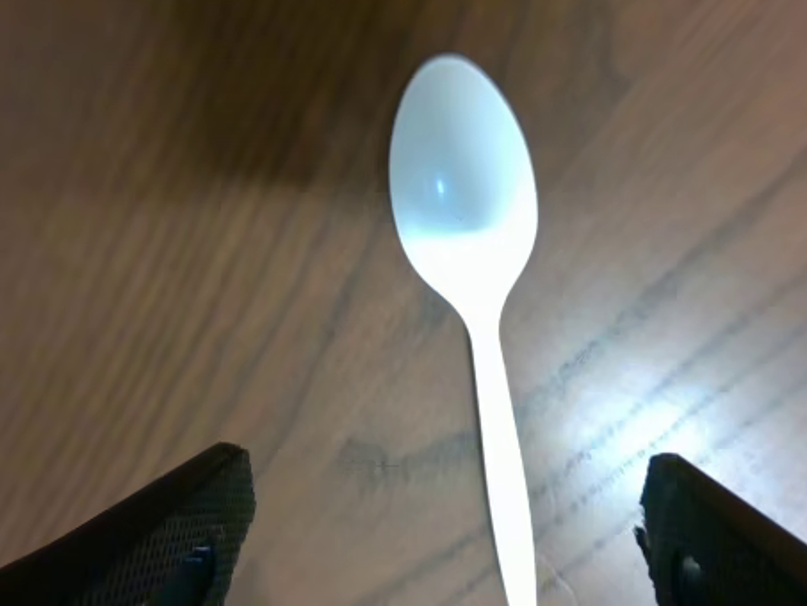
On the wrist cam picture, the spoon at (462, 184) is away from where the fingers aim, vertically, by 3 cm up.
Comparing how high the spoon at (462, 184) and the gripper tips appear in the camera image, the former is higher.
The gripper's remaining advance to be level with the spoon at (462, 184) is 7 cm.
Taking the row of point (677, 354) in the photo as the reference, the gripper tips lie below it.
